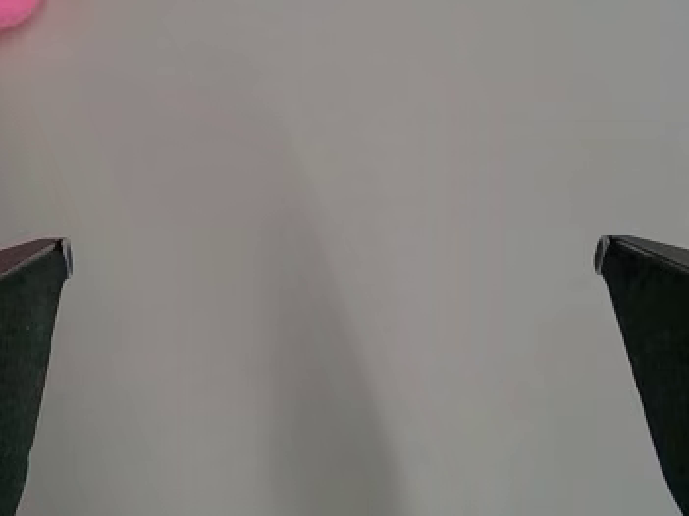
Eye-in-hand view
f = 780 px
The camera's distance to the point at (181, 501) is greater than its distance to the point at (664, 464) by 54 mm.
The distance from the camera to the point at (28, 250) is 97 mm.
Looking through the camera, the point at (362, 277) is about 177 mm away.
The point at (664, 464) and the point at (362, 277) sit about 93 mm from each other.
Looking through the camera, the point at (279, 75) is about 201 mm away.
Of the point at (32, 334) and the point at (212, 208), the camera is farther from the point at (212, 208).
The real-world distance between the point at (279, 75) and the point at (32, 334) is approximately 129 mm.
